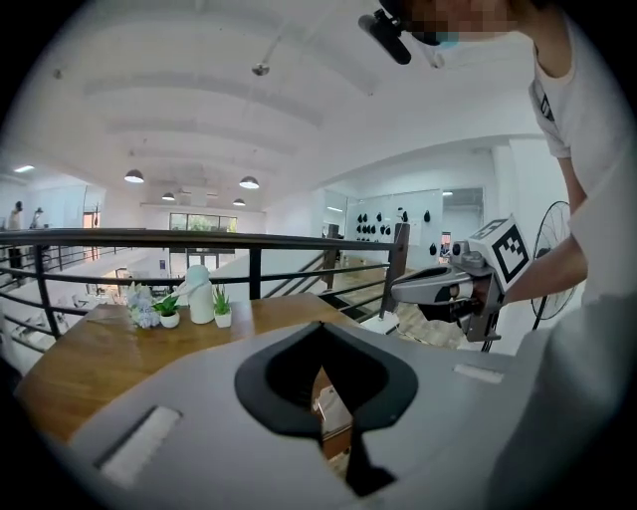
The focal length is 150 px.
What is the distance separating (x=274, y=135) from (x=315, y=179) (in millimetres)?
1658

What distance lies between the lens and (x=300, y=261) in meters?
2.448

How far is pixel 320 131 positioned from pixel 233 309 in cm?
380.7

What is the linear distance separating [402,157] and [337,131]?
1561 millimetres

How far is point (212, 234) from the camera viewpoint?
0.590m

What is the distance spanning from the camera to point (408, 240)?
1739mm

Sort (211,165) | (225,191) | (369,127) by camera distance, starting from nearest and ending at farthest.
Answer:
(369,127) → (211,165) → (225,191)

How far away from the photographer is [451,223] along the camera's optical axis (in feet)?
12.616

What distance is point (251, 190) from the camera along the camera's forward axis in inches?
212.12

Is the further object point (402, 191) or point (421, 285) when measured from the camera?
point (402, 191)

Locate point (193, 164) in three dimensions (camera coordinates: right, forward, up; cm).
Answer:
(-405.2, 345.9, 278.5)

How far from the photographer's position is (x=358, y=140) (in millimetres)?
2091

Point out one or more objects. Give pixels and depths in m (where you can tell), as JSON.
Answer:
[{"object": "black railing", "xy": [250, 240], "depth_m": 0.692}, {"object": "clip", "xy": [328, 410]}]

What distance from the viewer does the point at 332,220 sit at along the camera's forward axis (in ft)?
14.249

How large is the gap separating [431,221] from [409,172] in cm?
131.1

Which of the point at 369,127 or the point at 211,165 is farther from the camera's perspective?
the point at 211,165

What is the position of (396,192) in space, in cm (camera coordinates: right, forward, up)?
(196.7, 355.8, 158.7)

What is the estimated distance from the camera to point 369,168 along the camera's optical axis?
7.078 ft
